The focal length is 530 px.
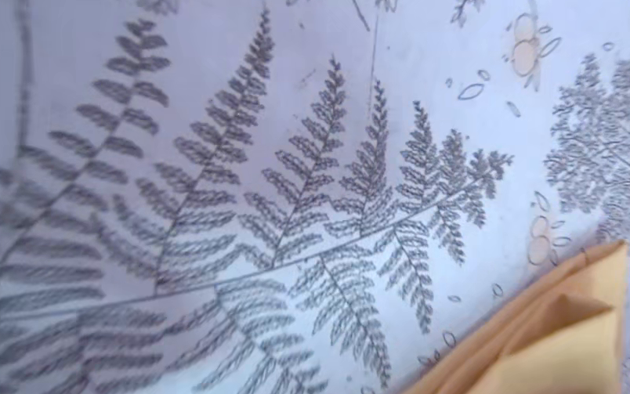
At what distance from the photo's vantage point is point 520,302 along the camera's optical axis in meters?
0.163

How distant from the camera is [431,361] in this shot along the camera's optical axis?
0.153m

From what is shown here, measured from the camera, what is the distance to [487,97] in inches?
5.52

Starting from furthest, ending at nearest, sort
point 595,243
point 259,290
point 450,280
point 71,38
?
point 595,243
point 450,280
point 259,290
point 71,38

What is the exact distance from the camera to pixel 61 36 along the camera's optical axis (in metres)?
0.095

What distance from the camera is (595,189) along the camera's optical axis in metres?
0.173

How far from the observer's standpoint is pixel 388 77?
125 mm

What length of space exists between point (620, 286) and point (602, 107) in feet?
0.207

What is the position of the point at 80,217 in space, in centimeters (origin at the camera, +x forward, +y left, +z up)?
(10.3, 4.1, -0.3)

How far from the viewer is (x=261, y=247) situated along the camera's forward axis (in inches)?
4.73

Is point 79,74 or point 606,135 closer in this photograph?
point 79,74

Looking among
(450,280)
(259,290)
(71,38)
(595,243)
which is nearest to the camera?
(71,38)

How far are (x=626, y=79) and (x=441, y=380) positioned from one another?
0.115m

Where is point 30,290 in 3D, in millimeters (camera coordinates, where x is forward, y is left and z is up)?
(103, 48, -15)

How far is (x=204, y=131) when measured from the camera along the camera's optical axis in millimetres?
109

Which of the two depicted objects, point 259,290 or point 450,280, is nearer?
point 259,290

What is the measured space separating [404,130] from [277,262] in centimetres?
4.3

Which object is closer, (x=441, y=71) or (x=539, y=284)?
(x=441, y=71)

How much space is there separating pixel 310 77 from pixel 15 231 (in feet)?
0.196

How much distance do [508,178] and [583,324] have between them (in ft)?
0.171

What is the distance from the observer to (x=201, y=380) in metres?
0.121

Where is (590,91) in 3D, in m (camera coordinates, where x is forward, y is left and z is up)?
(0.160, -0.092, 0.033)

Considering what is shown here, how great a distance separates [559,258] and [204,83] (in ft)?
0.428
